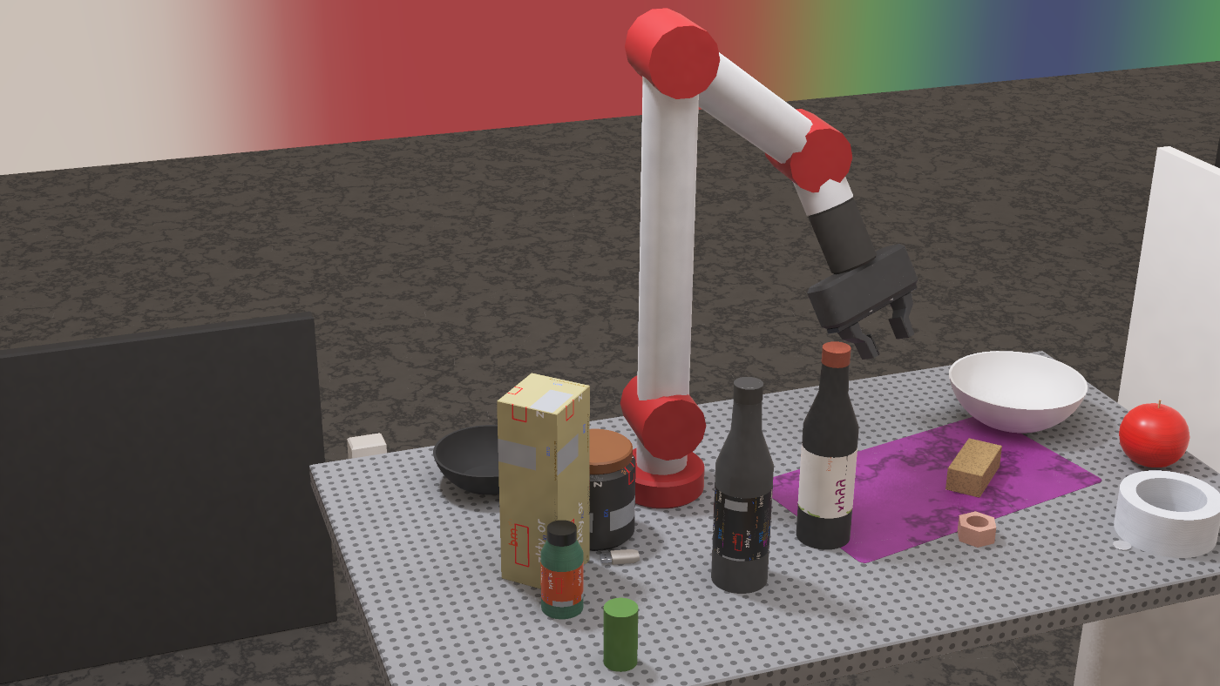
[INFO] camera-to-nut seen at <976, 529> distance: 1.7 m
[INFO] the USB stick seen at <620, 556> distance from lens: 1.7 m
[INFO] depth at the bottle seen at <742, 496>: 1.6 m
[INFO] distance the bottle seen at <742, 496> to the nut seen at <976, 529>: 0.3 m
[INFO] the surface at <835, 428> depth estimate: 1.7 m
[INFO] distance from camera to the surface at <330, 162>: 5.9 m
